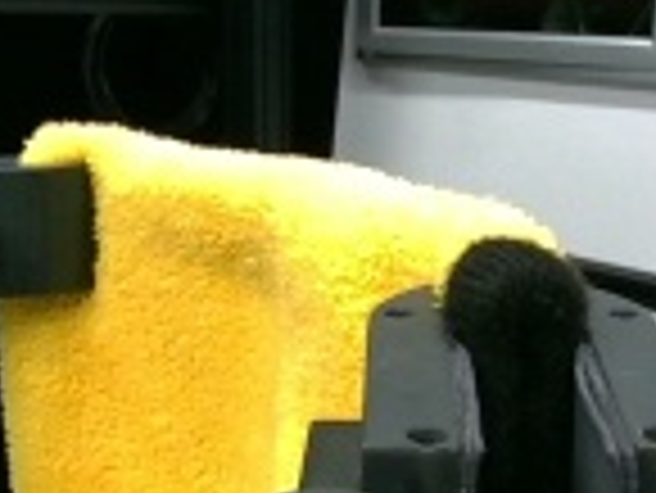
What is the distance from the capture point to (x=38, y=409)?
202 mm

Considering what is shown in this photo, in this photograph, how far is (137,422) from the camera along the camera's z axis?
0.638 ft

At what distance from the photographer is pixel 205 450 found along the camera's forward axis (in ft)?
0.622

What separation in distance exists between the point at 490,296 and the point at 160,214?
10.3 centimetres

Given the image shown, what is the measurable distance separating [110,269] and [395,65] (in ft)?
5.286

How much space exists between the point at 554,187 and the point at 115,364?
143.8cm

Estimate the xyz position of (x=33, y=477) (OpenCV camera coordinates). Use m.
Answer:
(-0.060, 0.048, 0.207)

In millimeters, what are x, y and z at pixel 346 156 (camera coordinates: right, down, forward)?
(39, -169, 1884)

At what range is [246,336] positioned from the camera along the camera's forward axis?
0.181 metres

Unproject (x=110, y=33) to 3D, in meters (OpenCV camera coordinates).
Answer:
(-0.329, -0.325, 1.574)

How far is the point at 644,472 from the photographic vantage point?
7.4 cm

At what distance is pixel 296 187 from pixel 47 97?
4.698 feet

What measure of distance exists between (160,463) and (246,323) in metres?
0.036

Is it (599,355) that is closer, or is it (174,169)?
(599,355)

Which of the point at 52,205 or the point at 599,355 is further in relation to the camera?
the point at 52,205

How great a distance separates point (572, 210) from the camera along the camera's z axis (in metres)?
1.553

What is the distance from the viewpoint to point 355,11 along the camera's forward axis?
1782 millimetres

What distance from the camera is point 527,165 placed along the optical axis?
1599mm

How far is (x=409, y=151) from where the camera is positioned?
1771 mm
